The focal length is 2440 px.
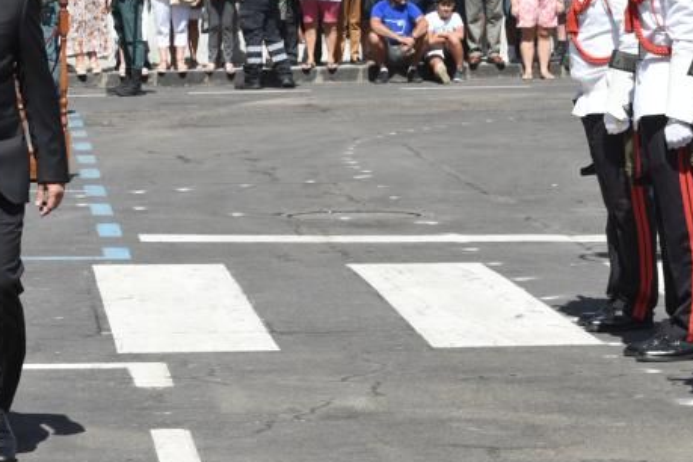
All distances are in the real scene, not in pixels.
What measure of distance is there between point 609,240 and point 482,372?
164 cm

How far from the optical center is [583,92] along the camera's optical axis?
454 inches

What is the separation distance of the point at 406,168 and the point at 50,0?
209 inches

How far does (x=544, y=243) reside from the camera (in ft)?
46.0

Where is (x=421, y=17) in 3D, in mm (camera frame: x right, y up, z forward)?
(801, 2269, 25884)

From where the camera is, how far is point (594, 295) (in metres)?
12.2

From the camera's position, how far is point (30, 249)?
45.0 feet

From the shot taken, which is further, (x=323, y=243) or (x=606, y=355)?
(x=323, y=243)

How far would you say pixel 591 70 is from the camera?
11298 mm

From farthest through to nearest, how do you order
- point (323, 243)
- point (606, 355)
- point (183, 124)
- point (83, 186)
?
point (183, 124), point (83, 186), point (323, 243), point (606, 355)

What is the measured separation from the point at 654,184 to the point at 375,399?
1.98 meters

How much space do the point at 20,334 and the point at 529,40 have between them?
1783cm

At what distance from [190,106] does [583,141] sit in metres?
5.10

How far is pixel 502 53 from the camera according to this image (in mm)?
26671

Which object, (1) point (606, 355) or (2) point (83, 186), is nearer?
(1) point (606, 355)

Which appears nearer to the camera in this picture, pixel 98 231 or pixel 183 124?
pixel 98 231

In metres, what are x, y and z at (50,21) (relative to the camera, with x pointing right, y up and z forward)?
(-2.76, 1.95, 22.89)

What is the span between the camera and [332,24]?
26142mm

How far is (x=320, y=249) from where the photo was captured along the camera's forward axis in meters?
13.7

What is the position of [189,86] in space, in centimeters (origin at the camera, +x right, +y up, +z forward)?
(-164, 151, 2555)

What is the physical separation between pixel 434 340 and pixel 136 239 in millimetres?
3711

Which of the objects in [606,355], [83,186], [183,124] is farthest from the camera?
[183,124]

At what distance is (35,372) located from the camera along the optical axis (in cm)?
1018
